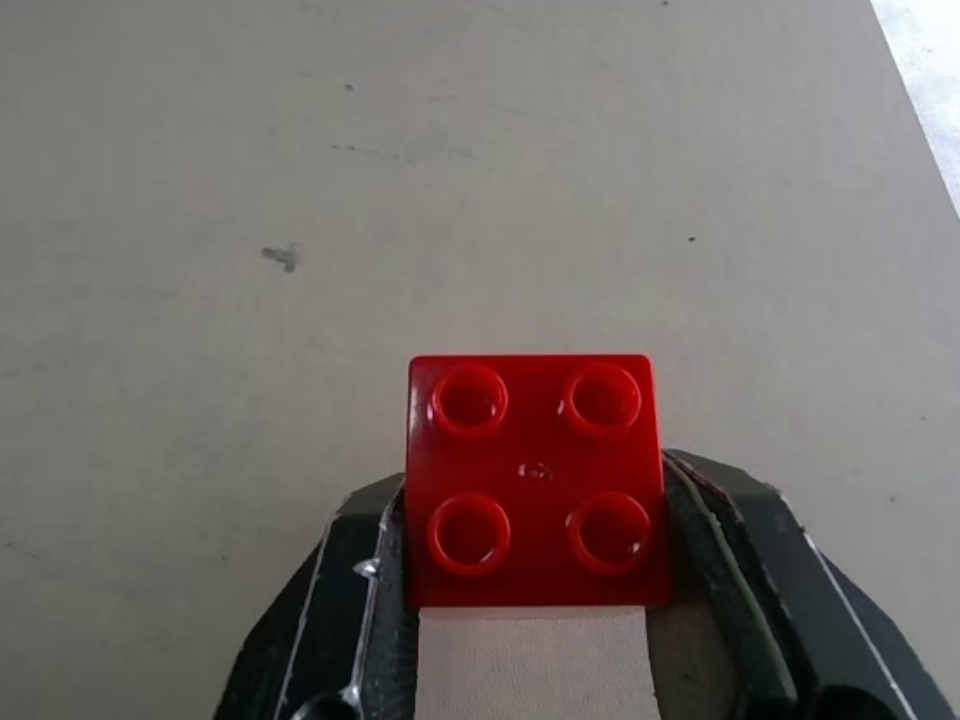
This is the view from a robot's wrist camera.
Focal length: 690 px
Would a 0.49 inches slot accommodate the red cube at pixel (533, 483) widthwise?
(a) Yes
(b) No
b
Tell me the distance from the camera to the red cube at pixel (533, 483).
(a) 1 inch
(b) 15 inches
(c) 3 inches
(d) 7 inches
c
